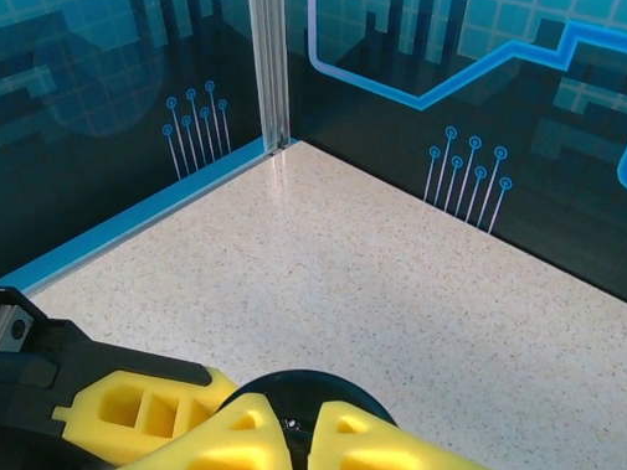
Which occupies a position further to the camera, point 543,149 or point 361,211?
point 361,211

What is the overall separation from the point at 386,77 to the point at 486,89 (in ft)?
0.497

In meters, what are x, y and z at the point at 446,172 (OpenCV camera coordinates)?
(0.192, -0.090, 0.715)

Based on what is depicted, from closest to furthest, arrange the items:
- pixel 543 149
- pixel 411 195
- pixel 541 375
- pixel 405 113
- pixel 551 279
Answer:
1. pixel 541 375
2. pixel 543 149
3. pixel 551 279
4. pixel 405 113
5. pixel 411 195

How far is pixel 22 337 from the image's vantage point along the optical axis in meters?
0.143

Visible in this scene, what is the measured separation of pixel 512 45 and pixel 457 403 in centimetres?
40.5

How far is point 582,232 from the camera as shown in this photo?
0.614 meters

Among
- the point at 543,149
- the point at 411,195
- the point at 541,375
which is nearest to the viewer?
the point at 541,375

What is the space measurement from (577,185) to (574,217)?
45 mm

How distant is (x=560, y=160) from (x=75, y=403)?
1.977 ft

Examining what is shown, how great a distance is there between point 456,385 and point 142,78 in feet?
1.905

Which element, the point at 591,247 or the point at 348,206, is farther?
the point at 348,206

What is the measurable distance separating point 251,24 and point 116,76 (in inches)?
9.67

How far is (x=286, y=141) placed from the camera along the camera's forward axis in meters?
0.928

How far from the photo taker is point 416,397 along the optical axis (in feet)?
1.697

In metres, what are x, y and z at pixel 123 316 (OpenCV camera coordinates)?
(-0.239, 0.103, 0.600)

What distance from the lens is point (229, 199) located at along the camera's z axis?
2.542ft

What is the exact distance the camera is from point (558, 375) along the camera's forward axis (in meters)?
0.537

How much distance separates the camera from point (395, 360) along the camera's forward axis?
0.552 meters

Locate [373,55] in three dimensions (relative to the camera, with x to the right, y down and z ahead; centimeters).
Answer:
(8.5, -25.8, 70.6)

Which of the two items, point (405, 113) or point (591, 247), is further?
point (405, 113)

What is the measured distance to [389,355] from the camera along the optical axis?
21.94 inches

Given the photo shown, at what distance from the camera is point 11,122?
587mm
